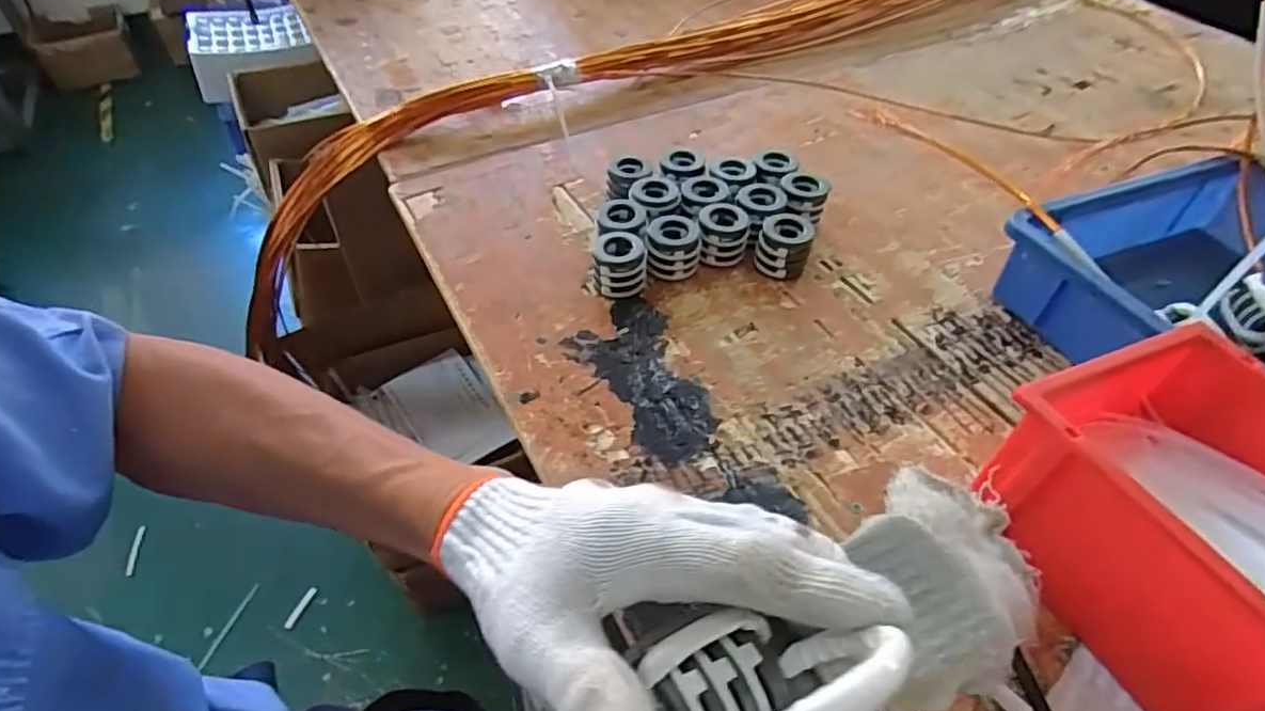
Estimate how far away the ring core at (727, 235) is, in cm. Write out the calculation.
Endpoints: (724, 201), (724, 269)
Actual span ≈ 6.4 cm
Apparent span = 269 − 201 = 68 px
Focal length ≈ 650 px
Depth = focal length × actual span / apparent span = 650 × 6.4 / 68 = 61.2 cm
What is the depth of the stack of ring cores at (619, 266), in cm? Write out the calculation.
Endpoints: (619, 231), (619, 300)
Actual span ≈ 6.2 cm
Apparent span = 300 − 231 = 69 px
Depth = focal length × actual span / apparent span = 650 × 6.2 / 69 = 58.4 cm
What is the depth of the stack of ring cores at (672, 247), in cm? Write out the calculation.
Endpoints: (673, 213), (673, 282)
Actual span ≈ 6.3 cm
Apparent span = 282 − 213 = 69 px
Depth = focal length × actual span / apparent span = 650 × 6.3 / 69 = 59.3 cm
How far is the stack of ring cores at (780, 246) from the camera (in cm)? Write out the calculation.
Endpoints: (785, 212), (785, 281)
Actual span ≈ 6.4 cm
Apparent span = 281 − 212 = 69 px
Depth = focal length × actual span / apparent span = 650 × 6.4 / 69 = 60.3 cm
